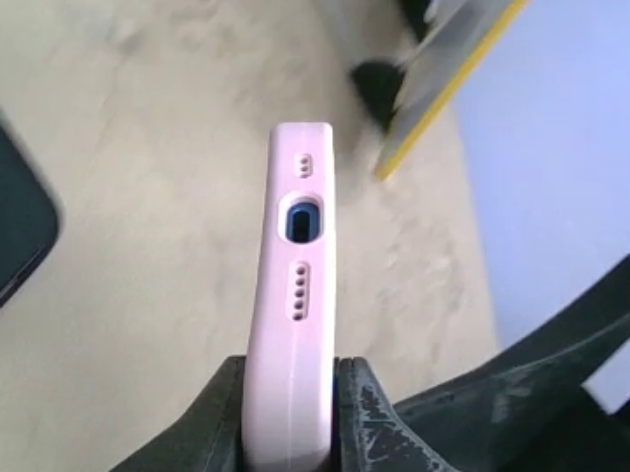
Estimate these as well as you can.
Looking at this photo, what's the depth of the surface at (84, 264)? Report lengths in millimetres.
293
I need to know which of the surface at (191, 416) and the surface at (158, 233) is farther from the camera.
surface at (158, 233)
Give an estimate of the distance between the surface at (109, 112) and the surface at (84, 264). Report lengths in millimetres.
68
